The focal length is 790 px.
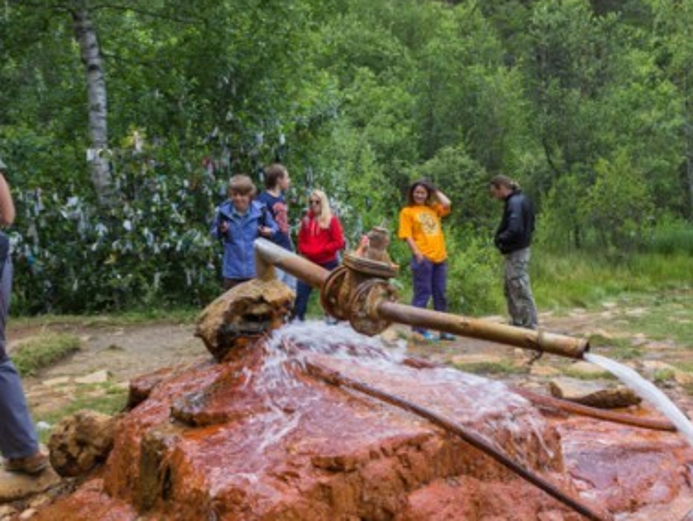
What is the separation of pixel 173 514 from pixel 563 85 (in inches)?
654

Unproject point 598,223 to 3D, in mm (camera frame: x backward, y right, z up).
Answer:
(-16987, 5624, 819)

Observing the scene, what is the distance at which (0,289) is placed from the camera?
4.43m

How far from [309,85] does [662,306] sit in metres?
6.66

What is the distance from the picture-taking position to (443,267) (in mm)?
8757

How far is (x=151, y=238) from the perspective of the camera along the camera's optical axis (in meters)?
11.5

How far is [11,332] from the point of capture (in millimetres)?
10145

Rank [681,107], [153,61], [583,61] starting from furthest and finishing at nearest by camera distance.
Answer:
1. [681,107]
2. [583,61]
3. [153,61]

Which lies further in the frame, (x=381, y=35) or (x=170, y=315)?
(x=381, y=35)

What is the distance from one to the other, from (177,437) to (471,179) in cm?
1539

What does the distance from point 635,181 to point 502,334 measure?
47.9 ft

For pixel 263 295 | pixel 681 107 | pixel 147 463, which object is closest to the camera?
pixel 147 463

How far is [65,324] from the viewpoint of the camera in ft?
34.2

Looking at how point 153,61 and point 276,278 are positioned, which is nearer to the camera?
point 276,278

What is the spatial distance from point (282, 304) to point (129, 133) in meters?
8.33

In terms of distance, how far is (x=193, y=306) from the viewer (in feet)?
37.7

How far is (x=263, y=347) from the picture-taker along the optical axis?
4463mm

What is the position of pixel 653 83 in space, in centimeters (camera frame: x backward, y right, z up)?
(-2555, 1036, 595)

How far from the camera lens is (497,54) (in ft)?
70.7

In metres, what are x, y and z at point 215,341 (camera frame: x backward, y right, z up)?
(-4.78, -0.75, -0.48)

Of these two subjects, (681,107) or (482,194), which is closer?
(482,194)

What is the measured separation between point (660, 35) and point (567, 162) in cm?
1248

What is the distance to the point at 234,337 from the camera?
15.7 feet
